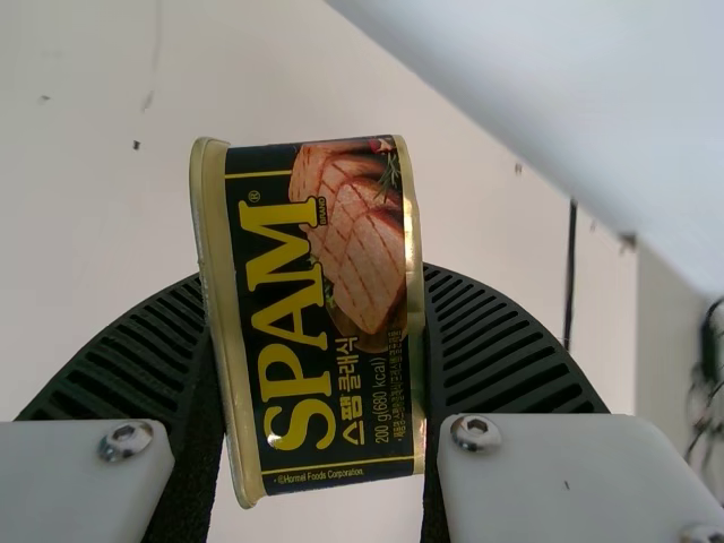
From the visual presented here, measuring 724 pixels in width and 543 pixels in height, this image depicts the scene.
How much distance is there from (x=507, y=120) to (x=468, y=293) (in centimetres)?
62.1

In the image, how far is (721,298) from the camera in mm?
1198

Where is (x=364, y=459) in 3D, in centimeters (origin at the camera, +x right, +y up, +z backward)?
(0.1, -4.5, -10.1)

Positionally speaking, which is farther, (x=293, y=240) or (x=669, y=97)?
(x=669, y=97)

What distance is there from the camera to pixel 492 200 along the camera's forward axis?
599 mm

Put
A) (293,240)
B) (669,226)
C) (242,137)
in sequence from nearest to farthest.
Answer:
(293,240)
(242,137)
(669,226)

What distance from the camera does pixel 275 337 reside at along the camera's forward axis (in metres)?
0.095

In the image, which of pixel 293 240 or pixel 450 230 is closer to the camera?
pixel 293 240

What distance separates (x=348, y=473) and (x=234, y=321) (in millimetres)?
44

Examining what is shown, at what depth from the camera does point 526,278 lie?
0.635 m

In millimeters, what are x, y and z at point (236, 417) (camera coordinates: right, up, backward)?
(-28, -34, -97)

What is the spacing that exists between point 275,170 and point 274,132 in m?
0.321

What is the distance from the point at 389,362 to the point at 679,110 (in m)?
0.675

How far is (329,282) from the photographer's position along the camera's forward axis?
0.312 ft

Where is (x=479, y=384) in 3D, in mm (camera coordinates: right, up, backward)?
(22, -22, -82)

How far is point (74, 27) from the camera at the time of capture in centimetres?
30.1

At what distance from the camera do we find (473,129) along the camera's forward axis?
0.589 metres

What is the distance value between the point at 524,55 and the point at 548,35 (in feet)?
0.123

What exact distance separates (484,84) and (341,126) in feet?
0.850

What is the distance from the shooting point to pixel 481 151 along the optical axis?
594 millimetres

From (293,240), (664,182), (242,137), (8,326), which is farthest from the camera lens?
(664,182)

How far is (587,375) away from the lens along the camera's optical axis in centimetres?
73.2

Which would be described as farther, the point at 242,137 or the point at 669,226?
the point at 669,226
